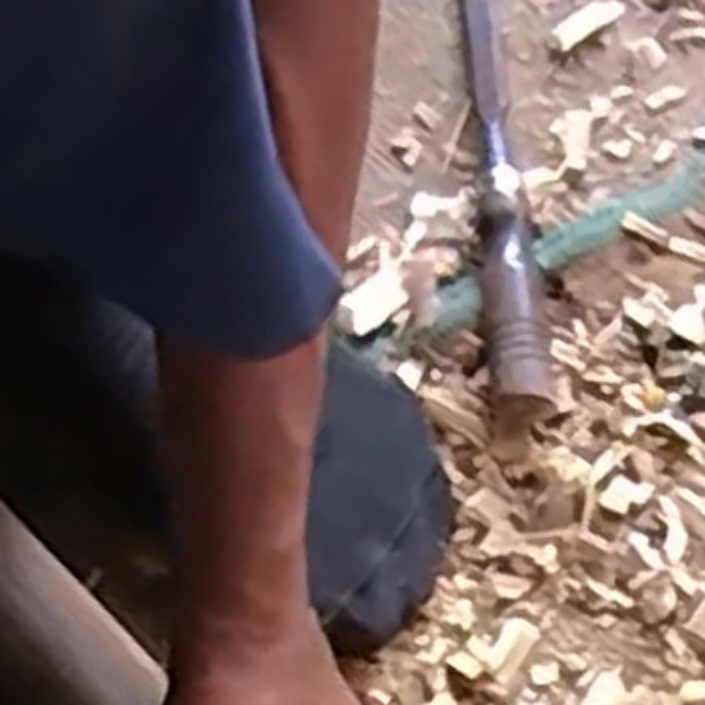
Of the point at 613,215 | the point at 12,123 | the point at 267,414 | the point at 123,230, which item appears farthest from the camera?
the point at 613,215

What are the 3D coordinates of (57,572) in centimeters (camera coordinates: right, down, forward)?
(-10.4, 7.9, 53.5)

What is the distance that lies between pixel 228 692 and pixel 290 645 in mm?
23

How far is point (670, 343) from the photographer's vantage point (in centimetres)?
58.4

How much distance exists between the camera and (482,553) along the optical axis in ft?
1.862

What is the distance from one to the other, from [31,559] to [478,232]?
22.3 cm

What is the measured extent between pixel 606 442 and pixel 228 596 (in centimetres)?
20.1

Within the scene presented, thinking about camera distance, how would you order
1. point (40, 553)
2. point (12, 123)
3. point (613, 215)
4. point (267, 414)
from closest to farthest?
point (12, 123), point (267, 414), point (40, 553), point (613, 215)

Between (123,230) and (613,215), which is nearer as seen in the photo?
(123,230)

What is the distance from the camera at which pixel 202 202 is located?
30.3 centimetres

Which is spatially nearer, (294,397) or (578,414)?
(294,397)

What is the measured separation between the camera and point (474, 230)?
24.33 inches

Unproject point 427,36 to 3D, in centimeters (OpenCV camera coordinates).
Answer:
(3.5, -14.2, 67.1)

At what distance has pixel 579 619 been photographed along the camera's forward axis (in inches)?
21.92

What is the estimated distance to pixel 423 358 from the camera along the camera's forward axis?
598 millimetres

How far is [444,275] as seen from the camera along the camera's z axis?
0.608 m

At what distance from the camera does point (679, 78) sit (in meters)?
0.647

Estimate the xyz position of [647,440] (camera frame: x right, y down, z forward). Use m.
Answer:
(0.116, 0.035, 0.571)

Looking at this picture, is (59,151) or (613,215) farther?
(613,215)

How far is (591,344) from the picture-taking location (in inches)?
23.29

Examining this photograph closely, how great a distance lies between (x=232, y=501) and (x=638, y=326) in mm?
228

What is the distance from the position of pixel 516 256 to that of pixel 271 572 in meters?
0.210

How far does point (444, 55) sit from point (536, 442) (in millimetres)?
192
